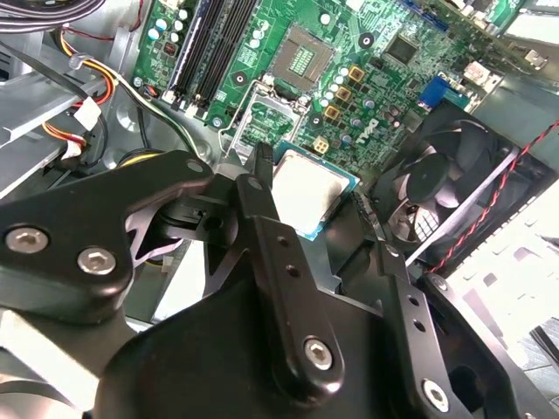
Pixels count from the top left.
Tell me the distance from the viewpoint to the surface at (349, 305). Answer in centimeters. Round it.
9 centimeters
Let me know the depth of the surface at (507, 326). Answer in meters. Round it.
0.49 meters
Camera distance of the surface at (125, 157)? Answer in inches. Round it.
11 inches
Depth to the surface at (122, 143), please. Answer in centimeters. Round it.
33 centimeters
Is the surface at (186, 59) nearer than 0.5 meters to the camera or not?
yep
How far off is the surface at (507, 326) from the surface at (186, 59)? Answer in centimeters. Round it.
54 centimeters
